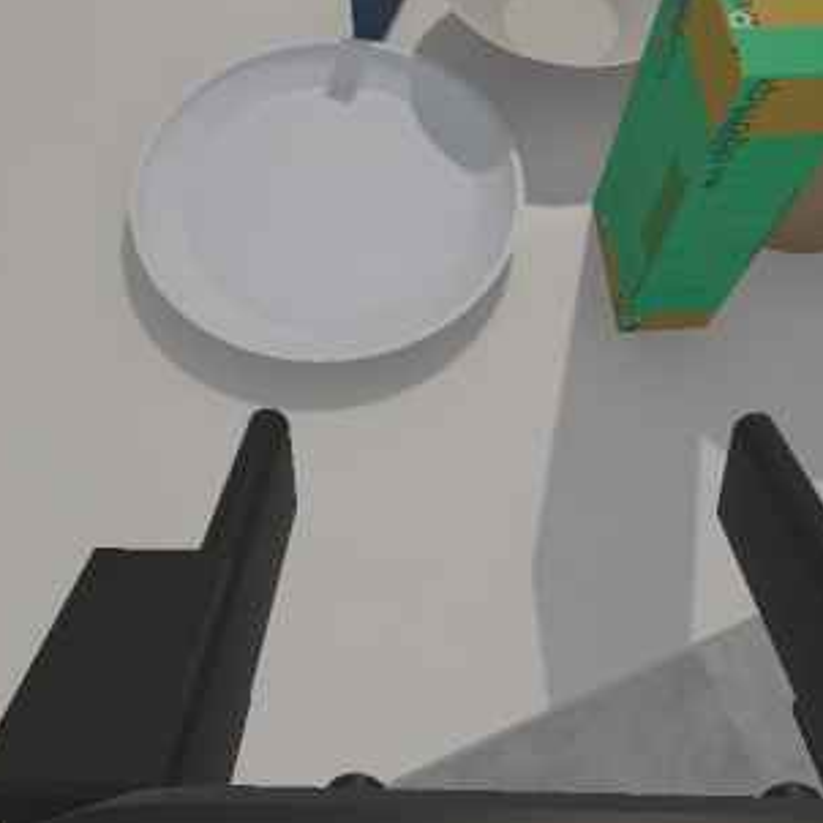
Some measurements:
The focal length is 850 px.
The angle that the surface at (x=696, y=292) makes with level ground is 90°.
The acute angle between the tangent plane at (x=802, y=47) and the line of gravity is 90°.
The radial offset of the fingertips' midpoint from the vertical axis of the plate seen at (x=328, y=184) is 19.4 centimetres.
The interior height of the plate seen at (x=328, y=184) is 1.1 centimetres.
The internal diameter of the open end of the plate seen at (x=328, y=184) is 16.6 centimetres.
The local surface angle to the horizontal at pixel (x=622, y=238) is 90°.
